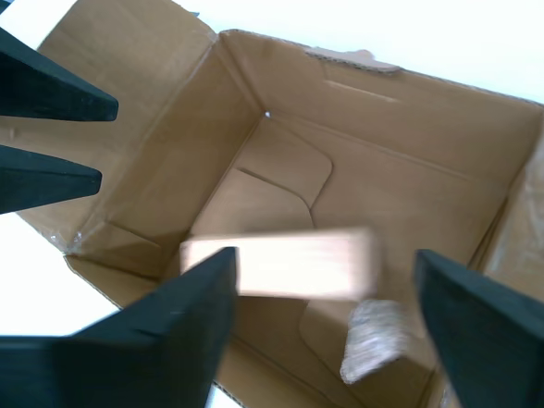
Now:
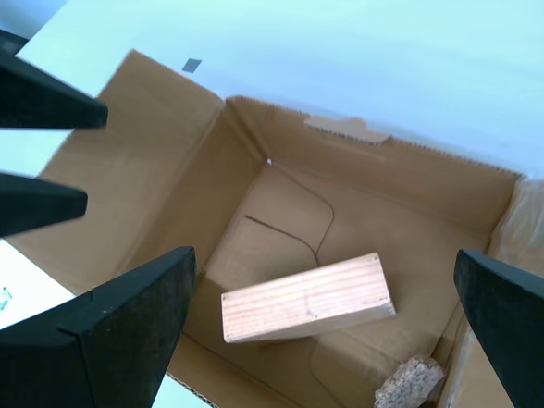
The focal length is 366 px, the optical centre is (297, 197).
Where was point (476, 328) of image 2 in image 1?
on the gripper
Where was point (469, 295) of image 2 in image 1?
on the gripper
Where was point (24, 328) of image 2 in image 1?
on the gripper
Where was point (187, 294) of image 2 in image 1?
on the gripper
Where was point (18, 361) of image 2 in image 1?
on the gripper
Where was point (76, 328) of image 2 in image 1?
on the gripper
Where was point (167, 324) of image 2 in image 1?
on the gripper
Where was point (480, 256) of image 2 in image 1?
on the gripper
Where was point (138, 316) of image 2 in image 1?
on the gripper
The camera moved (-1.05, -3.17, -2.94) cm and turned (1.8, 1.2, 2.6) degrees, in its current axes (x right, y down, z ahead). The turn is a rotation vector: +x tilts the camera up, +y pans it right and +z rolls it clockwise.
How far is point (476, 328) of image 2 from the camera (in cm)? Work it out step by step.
Match in image 1: it moves with the camera, so can't triangulate
Depth by eye: about 9.8 cm
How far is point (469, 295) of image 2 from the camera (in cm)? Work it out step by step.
Match in image 1: it moves with the camera, so can't triangulate
Depth by eye: about 10.1 cm
